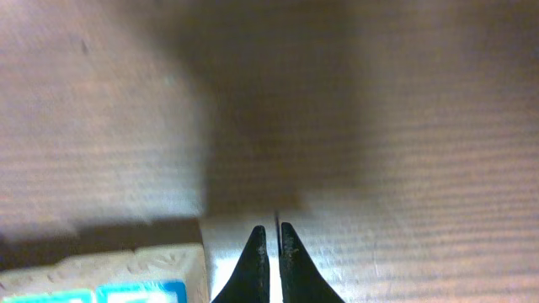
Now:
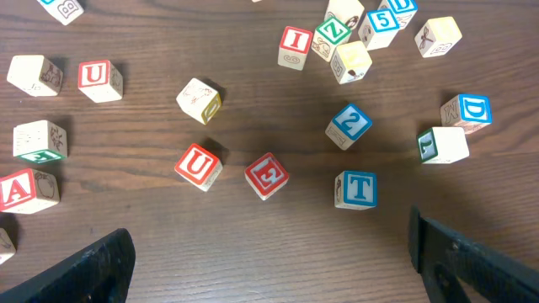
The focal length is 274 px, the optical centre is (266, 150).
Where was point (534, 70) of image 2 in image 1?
out of view
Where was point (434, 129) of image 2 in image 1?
out of view
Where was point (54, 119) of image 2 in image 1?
out of view
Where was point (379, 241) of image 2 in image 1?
out of view
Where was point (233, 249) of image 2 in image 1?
[395, 93]
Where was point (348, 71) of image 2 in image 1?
out of view
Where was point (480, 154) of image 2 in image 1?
out of view
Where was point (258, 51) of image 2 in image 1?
out of view
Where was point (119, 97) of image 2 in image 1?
out of view
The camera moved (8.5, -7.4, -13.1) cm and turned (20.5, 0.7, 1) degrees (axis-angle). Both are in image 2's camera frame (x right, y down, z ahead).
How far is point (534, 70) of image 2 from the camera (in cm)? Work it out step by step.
In image 1: out of view, so can't triangulate
Depth by eye: about 32.6 cm
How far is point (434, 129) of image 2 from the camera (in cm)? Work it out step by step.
In image 1: out of view, so can't triangulate
Depth by eye: about 26.2 cm
